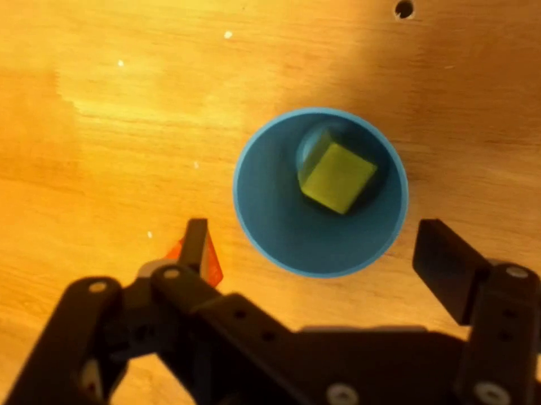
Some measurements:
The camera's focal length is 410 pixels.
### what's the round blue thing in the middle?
it's a blue cup, seen from above.

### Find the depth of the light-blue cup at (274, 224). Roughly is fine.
9 in

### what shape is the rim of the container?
the rim is round, like a circle.

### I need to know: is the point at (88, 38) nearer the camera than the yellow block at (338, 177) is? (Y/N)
N

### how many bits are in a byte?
eight bits

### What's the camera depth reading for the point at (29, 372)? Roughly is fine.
3 in

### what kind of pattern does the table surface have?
it has a wood grain pattern with a few small pale specks.

